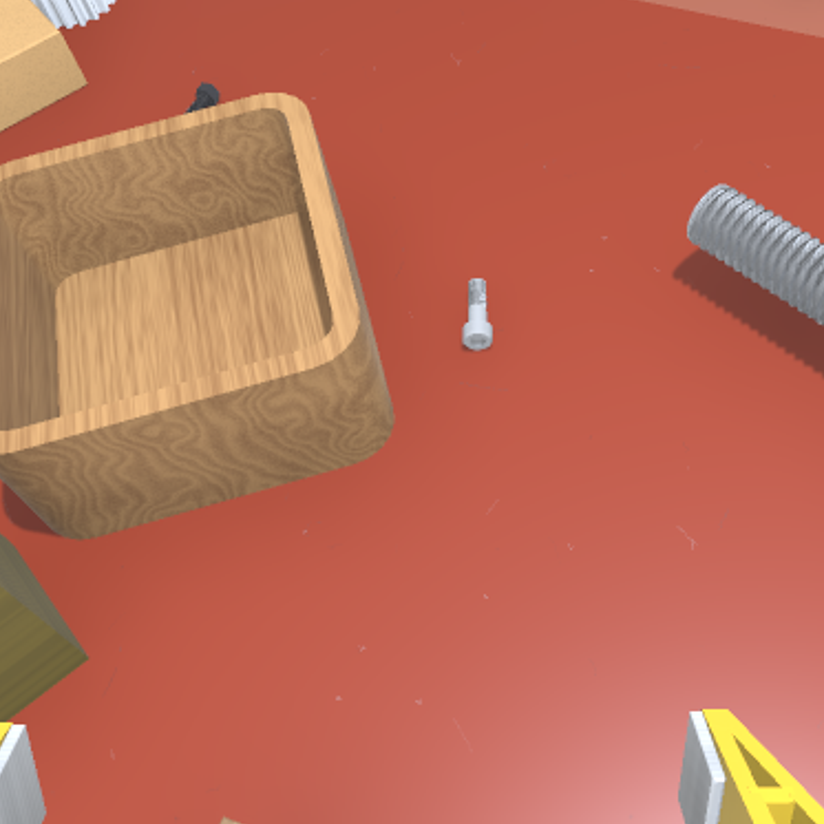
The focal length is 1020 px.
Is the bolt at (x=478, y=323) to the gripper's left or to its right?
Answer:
Right
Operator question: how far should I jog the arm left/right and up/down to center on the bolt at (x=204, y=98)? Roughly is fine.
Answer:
Left: 75mm and up: 54mm
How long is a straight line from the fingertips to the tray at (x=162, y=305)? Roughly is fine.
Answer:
About 231mm
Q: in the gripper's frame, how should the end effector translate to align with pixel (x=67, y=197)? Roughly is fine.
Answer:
Left: 106mm and up: 35mm
